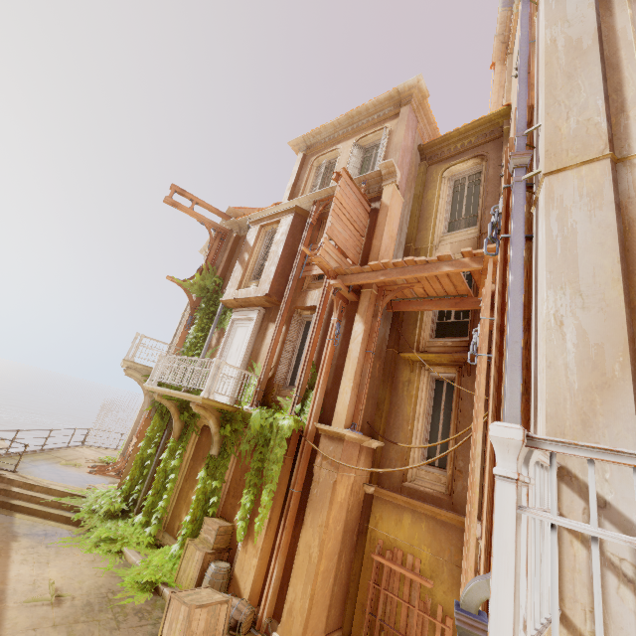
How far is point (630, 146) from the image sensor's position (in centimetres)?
298

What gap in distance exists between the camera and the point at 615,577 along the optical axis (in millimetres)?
1928

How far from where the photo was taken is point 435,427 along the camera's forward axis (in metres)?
8.68

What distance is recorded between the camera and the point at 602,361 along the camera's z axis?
2389mm

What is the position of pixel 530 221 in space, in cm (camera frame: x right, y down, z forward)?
(250, -114, 375)

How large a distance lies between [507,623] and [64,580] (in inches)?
394

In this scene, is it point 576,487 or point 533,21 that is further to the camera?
point 533,21

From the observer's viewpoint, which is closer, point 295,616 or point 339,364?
point 295,616

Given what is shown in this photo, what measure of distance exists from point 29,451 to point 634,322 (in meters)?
20.4

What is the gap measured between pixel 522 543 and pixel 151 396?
1387 centimetres

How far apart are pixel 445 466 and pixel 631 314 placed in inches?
271

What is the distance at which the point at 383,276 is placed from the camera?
816 centimetres

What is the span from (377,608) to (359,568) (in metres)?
0.80

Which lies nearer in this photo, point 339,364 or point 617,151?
point 617,151

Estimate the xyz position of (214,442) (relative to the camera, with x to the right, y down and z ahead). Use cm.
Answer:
(-312, 375, 955)

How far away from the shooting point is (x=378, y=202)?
10789 millimetres

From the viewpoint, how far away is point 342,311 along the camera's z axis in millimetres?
9367

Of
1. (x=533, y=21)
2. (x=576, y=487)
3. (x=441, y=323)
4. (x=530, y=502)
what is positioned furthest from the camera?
(x=441, y=323)

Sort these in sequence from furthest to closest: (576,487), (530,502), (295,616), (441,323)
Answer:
(441,323) → (295,616) → (576,487) → (530,502)

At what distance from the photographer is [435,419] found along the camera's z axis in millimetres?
8766

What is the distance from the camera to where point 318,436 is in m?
8.27

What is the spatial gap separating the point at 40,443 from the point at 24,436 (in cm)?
511

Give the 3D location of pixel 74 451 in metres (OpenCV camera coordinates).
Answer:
(-12.92, 7.08, 16.84)
